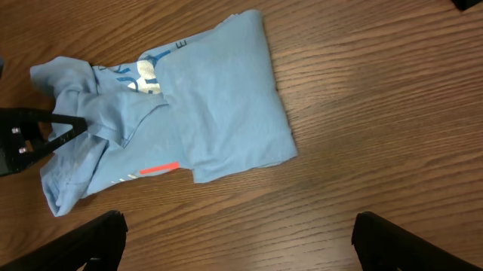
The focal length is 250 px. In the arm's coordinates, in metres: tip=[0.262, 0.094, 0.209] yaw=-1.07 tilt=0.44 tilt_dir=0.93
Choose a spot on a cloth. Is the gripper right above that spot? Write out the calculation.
Cloth: pixel (179, 108)
Going straight down, the gripper lands at: (272, 160)
Gap right in the image ≈ -0.112 m
Gap up in the image ≈ 0.060 m
Image right, in the arm's axes = (cos(yaw), sin(yaw)) = (cos(-1.07), sin(-1.07)) = (0.480, -0.877)
Image up, in the arm's axes = (-sin(yaw), cos(yaw)) = (0.877, 0.480)
Move = gap right × image right + gap up × image up = -0.112 × (0.480, -0.877) + 0.060 × (0.877, 0.480) = (-0.001, 0.127) m
New position = tip + move = (0.262, 0.094) + (-0.001, 0.127) = (0.261, 0.221) m
Distance to move = √((-0.001)² + 0.127²) = 0.127 m
Lined up (within 0.02 m)? 0.127 ≥ 0.02, so no
